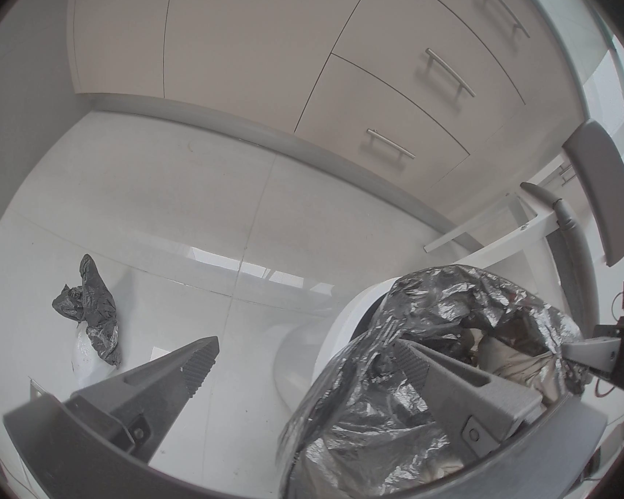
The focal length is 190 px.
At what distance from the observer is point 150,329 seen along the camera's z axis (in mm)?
247

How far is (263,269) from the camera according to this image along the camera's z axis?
0.39m

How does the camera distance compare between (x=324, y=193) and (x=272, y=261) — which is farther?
(x=324, y=193)

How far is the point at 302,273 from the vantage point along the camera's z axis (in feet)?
1.38

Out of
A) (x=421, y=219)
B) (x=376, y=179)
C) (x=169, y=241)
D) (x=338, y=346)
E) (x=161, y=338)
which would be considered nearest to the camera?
(x=338, y=346)

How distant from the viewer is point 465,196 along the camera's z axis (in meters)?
0.55

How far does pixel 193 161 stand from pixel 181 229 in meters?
0.21

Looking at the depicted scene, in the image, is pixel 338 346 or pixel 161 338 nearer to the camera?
pixel 338 346

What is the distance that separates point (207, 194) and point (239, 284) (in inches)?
9.02

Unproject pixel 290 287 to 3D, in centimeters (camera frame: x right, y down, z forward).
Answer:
(-4.6, 8.0, 39.5)

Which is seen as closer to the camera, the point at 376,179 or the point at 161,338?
the point at 161,338

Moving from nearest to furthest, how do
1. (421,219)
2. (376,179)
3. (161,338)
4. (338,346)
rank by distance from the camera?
(338,346) < (161,338) < (376,179) < (421,219)

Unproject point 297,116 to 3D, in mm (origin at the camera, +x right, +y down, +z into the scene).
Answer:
(-34, -325, 402)

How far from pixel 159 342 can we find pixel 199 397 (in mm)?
119

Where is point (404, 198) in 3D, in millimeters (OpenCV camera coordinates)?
(338, -186, 637)

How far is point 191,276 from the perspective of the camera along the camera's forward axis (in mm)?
318

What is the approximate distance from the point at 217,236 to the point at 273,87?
0.36 m

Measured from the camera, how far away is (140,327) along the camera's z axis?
24.0 centimetres

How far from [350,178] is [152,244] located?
60.3 centimetres

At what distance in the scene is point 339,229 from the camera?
525 millimetres

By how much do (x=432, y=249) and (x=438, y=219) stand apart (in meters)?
0.14

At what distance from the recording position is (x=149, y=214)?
32.1 cm

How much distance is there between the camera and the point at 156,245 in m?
0.31
